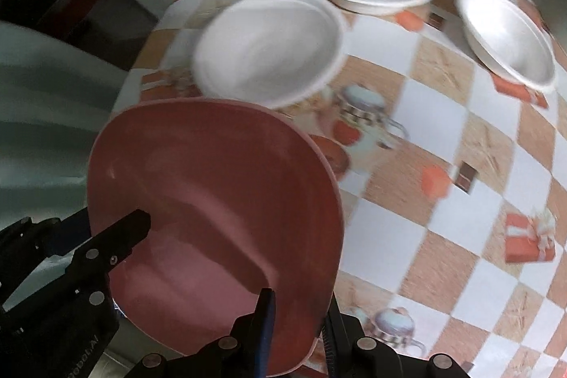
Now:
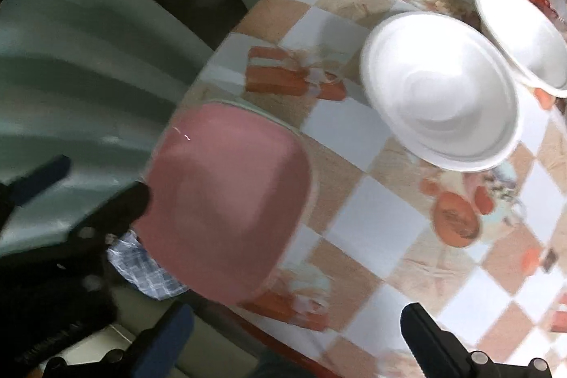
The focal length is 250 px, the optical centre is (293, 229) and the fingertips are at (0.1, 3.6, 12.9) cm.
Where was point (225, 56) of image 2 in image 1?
[127, 89]
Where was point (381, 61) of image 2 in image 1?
[212, 52]
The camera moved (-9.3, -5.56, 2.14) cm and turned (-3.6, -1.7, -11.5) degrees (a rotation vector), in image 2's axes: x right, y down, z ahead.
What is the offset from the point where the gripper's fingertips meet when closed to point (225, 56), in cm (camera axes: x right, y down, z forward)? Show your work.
Match in image 1: (127, 89)
Lens distortion: too large to triangulate
Depth ≈ 19.2 cm
Right of the camera ≈ -6.5 cm
Down from the camera ≈ -16.6 cm
From the fingertips = (right, down, depth) − fingertips = (-6.5, -16.6, 19.2) − (0.1, 3.6, 12.9) = (-6.6, -20.2, 6.3) cm
Is that point where the fingertips would close? no
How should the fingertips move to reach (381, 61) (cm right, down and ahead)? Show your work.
Match in image 1: (212, 52)
Lens distortion: too large to triangulate
Depth ≈ 13.2 cm
Right of the camera ≈ 5.9 cm
Down from the camera ≈ -11.2 cm
From the fingertips = (right, down, depth) − fingertips = (5.9, -11.2, 13.2) − (0.1, 3.6, 12.9) = (5.8, -14.8, 0.3) cm
Is that point where the fingertips would close? no
